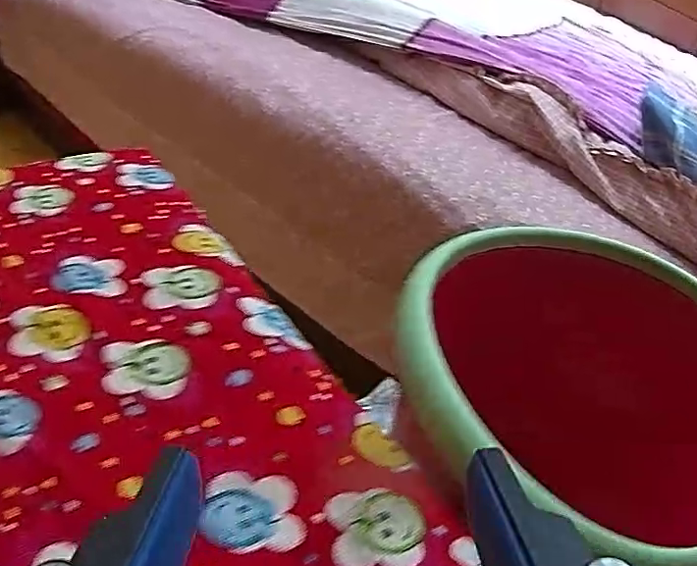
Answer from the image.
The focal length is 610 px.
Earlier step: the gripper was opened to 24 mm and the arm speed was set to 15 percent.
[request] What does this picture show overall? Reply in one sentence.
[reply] A gripper's two fingers reach over a red cloth with smiling flowers, next to a green-rimmed container with a red inside and a pink padded surface like a bed or sofa.
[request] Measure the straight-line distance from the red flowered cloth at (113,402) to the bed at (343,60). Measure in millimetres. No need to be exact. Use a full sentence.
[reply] The distance separating the red flowered cloth at (113,402) and the bed at (343,60) is roughly 829 mm.
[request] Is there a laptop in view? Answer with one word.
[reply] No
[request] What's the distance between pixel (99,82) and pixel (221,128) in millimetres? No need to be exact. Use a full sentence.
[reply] The direct distance between pixel (99,82) and pixel (221,128) works out to 385 mm.
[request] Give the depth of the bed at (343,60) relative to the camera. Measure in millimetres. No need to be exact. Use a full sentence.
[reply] The distance between the lens and the bed at (343,60) is 951 mm.
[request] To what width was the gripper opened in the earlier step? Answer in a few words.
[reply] 24 mm
